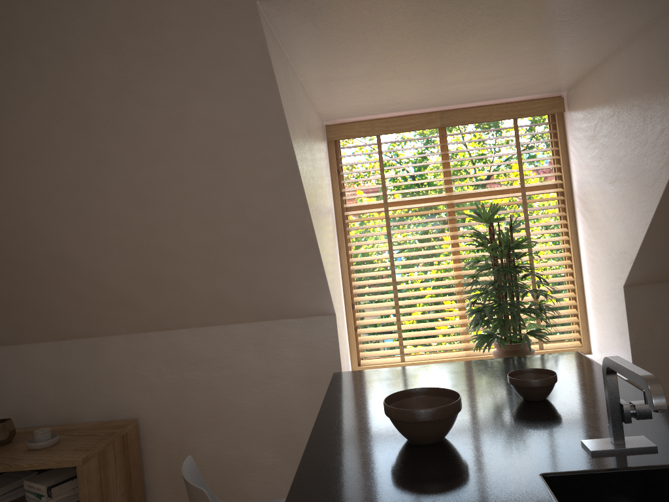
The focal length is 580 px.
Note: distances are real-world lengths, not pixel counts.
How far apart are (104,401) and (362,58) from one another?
7.39ft

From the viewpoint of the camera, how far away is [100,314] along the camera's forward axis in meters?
2.96

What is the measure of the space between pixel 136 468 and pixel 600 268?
2705 mm

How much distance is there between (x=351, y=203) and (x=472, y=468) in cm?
249

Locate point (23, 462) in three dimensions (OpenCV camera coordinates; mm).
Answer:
(-1378, 1047, 2567)

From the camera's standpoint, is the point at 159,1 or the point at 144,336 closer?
the point at 159,1

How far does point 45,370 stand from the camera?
3159mm

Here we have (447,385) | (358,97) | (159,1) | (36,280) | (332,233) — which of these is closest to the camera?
(159,1)

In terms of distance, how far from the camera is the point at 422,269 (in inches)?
139

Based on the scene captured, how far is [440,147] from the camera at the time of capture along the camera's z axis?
3644mm

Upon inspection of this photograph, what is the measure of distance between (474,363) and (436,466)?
101 centimetres

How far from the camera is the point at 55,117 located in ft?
6.59

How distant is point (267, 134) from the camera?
82.4 inches

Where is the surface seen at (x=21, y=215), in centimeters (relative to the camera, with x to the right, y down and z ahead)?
(-129, -5, 238)

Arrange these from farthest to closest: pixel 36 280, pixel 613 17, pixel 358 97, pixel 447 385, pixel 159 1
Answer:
pixel 358 97 > pixel 36 280 > pixel 613 17 > pixel 447 385 > pixel 159 1

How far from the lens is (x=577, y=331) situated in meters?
3.54

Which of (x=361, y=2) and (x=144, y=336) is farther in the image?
(x=144, y=336)

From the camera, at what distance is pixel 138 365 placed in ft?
10.2

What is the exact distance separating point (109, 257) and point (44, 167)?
565 mm

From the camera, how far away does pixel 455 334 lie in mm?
3630

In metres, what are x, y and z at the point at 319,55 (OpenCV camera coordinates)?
(-0.06, -0.67, 2.27)

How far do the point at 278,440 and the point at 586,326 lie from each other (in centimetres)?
194

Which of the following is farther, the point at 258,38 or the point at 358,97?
the point at 358,97
